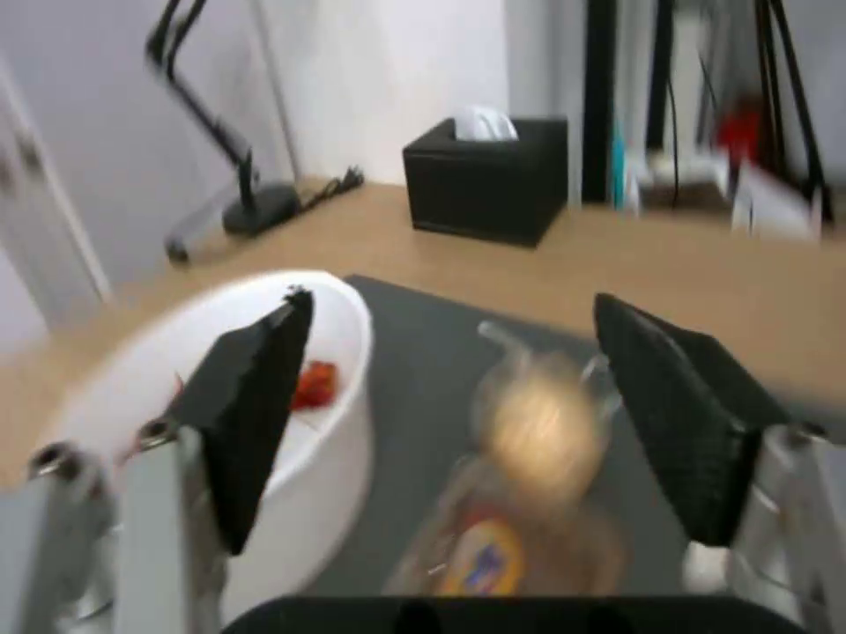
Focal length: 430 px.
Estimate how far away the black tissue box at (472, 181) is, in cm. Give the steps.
Real span ≈ 22.6 cm
Edges: (407, 180), (567, 183)
Apparent span = √((567 − 407)² + (183 − 180)²) = 160 px
Distance from the camera = focal length × real span / apparent span = 430 × 22.6 / 160 = 60.7 cm
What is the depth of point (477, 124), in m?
0.59
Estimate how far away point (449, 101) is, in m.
0.69
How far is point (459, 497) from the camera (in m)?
0.30
